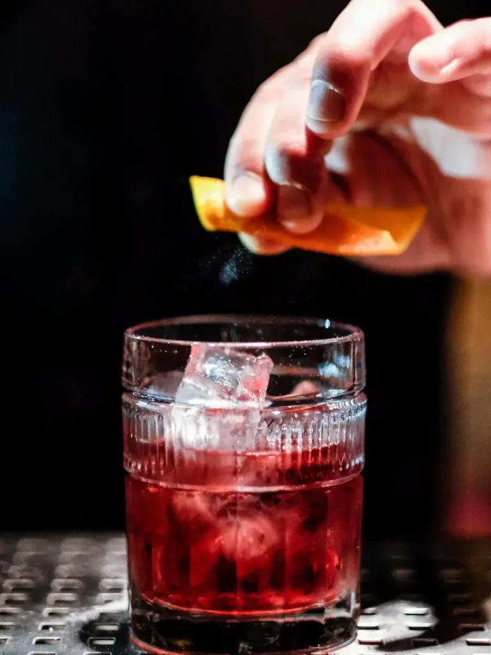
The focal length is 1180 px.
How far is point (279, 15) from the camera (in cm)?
49.3
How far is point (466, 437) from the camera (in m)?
0.52
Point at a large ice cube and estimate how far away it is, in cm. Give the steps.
Pixel: (220, 399)
Edge pixels: (197, 447), (242, 353)
Span in the image = √((242 - 197)² + (447 - 353)²) = 104 px
Physical span ≈ 3.3 cm
Depth = focal length · physical span / span in the image = 1180 · 3.3 / 104 = 37.4 cm
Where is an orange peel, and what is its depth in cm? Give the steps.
Pixel: (330, 230)
Edge pixels: (195, 207), (413, 236)
Span in the image = √((413 - 195)² + (236 - 207)²) = 220 px
Physical span ≈ 7.8 cm
Depth = focal length · physical span / span in the image = 1180 · 7.8 / 220 = 41.8 cm
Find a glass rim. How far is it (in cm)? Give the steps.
Pixel: (244, 320)
Edge pixels: (124, 331), (362, 331)
Span in the image = 362 - 124 = 238 px
Physical span ≈ 8.3 cm
Depth = focal length · physical span / span in the image = 1180 · 8.3 / 238 = 41.2 cm
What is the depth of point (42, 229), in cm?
50.2
